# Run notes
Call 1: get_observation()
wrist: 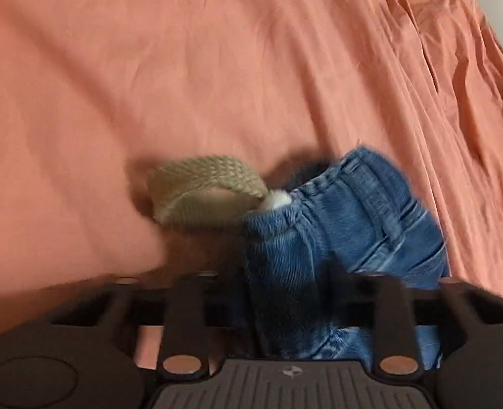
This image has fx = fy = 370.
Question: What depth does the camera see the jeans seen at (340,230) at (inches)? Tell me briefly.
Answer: About 5.7 inches.

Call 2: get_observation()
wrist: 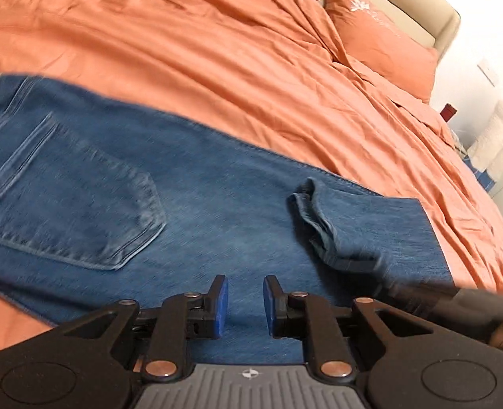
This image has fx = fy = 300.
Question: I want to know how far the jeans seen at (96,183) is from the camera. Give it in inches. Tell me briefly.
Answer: Somewhere near 8.2 inches.

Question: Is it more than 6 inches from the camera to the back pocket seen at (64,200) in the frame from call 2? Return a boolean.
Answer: true

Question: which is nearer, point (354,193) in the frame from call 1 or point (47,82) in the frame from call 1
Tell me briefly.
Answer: Point (47,82) in the frame from call 1 is closer to the camera.

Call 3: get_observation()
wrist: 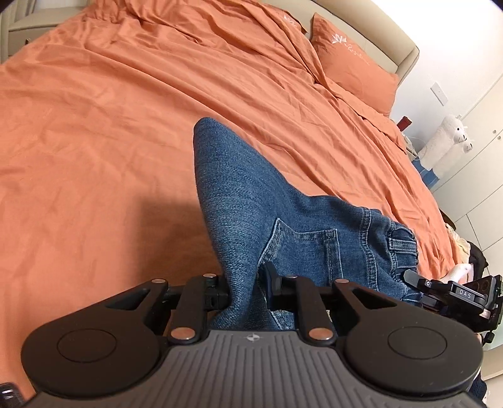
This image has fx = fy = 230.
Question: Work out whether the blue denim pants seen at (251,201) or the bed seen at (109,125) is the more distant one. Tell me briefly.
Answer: the bed

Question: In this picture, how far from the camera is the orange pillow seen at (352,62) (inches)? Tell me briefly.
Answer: 37.7 inches, roughly.

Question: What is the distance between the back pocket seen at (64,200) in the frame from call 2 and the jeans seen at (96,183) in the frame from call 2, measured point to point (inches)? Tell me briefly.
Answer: About 1.2 inches, straight-line.

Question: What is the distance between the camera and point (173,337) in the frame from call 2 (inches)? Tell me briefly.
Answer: The depth is 2.9 inches.

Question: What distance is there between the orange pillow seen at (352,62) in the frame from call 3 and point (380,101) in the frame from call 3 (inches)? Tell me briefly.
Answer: Roughly 11.7 inches in a straight line.

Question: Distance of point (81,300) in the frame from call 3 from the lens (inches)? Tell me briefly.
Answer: 6.9 inches.

